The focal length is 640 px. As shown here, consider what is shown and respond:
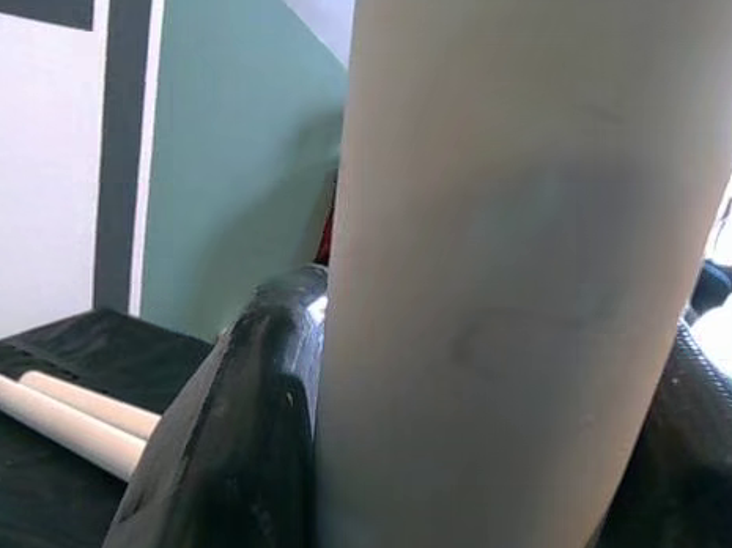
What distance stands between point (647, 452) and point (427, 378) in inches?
0.91

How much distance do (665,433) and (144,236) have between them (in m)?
0.91

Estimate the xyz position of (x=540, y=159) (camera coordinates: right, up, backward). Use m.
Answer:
(0.014, 0.009, -0.050)

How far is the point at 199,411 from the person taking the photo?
0.206 ft

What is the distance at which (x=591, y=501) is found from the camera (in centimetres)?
6.0

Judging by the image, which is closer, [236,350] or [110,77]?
[236,350]

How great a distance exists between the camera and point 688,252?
5.5 cm

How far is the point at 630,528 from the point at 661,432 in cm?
1.0

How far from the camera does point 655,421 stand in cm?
6.1

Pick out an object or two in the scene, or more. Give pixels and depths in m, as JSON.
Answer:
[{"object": "leg", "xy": [548, 227], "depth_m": 0.051}]

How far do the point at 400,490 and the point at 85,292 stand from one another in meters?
0.88

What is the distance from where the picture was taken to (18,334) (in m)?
0.76

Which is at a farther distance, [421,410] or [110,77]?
[110,77]

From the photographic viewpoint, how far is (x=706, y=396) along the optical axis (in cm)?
6.2

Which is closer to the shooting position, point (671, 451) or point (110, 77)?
point (671, 451)

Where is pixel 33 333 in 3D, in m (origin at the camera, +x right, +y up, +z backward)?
(-0.405, -0.072, -0.786)

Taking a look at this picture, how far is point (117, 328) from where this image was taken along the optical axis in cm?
83.2

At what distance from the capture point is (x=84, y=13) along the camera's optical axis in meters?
0.72
